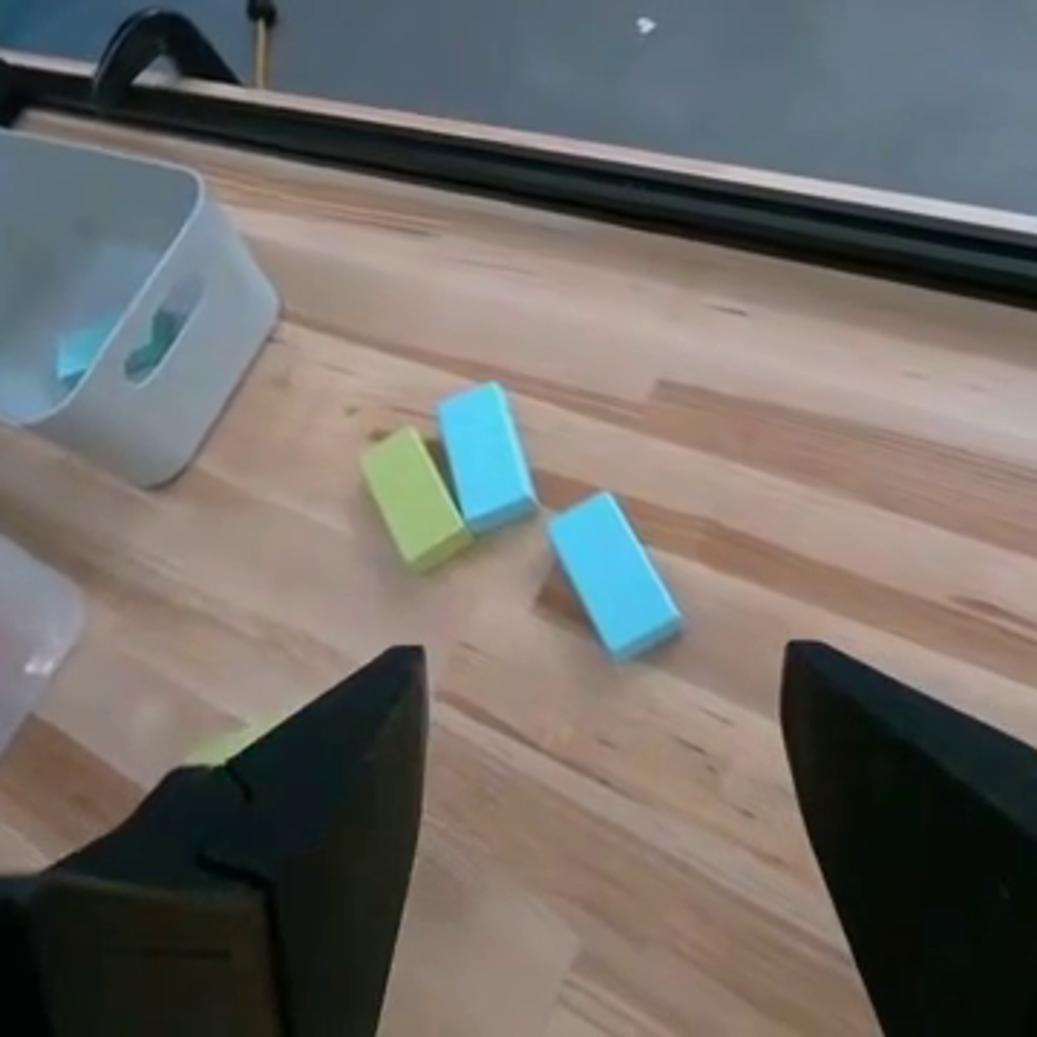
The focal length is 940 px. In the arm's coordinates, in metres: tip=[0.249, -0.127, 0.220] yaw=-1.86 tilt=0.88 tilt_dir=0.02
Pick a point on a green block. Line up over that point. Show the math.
Green block: at (416, 499)
Where the gripper would land: (804, 877)
Gap right in the picture ≈ -0.139 m
Gap up in the picture ≈ 0.152 m
Picture right, in the arm's axes = (cos(yaw), sin(yaw)) = (cos(-1.86), sin(-1.86)) = (-0.285, -0.958)
Picture up, in the arm's axes = (-sin(yaw), cos(yaw)) = (0.958, -0.285)
Move = gap right * picture right + gap up * picture up = -0.139 * (-0.285, -0.958) + 0.152 * (0.958, -0.285) = (0.185, 0.090) m
New position = tip + move = (0.249, -0.127) + (0.185, 0.090) = (0.434, -0.037) m
Length of the move = sqrt(0.185^2 + 0.090^2) = 0.206 m
Lined up before moving (within 0.02 m)? 0.206 >= 0.02, so no
